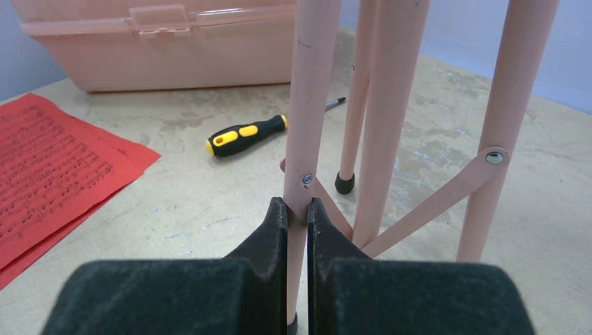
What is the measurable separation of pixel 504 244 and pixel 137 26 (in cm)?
47.4

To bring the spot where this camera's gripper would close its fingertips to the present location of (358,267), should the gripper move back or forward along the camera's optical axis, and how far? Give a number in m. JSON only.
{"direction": "back", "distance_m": 0.116}

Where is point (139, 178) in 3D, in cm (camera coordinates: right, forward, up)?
(-18.9, 35.2, -0.7)

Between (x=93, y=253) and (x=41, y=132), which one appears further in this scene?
(x=41, y=132)

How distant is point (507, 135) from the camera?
0.438 ft

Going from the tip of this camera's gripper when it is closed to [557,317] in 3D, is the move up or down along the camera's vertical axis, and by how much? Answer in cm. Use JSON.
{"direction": "down", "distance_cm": 9.2}

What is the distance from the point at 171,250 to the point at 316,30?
255 mm

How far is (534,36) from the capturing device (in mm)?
112

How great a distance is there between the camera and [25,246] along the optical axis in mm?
293

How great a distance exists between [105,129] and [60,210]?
14.6cm

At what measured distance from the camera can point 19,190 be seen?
350 millimetres

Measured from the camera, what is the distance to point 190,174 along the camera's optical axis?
35.0 cm

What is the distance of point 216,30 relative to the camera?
0.385 metres

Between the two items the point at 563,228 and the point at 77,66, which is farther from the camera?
the point at 77,66

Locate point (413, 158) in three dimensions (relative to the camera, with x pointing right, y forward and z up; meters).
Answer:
(0.127, 0.344, 0.017)

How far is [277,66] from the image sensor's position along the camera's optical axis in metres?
0.439

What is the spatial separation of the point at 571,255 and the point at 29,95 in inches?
28.09

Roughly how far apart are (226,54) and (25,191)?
0.964ft

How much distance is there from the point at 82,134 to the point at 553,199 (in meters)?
0.569

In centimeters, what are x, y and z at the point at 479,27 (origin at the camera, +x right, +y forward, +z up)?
(27.0, 45.4, 22.0)

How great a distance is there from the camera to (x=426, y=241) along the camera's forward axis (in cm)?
27.2

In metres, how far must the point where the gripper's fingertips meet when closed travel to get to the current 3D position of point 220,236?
0.167

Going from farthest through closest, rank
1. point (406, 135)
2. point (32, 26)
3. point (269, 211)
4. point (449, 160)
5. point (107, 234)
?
1. point (32, 26)
2. point (406, 135)
3. point (449, 160)
4. point (107, 234)
5. point (269, 211)

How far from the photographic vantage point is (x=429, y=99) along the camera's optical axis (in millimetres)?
419

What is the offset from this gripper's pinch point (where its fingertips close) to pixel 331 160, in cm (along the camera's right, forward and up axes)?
(3.7, 20.1, 3.0)

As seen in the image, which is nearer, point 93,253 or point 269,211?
point 269,211

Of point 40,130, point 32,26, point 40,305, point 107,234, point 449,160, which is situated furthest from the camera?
point 40,130
